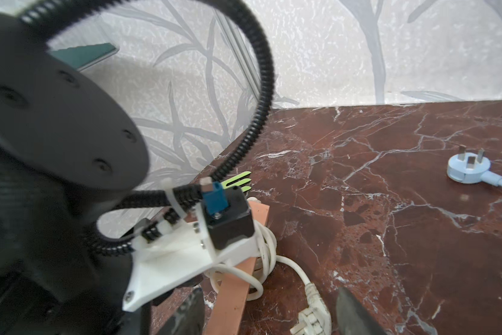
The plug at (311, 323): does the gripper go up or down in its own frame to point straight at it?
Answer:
In the tool frame, the vertical direction toward the plug at (311, 323) is down.
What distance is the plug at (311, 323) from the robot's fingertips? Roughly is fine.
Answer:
Measured from the fingertips, the plug at (311, 323) is 5 inches away.
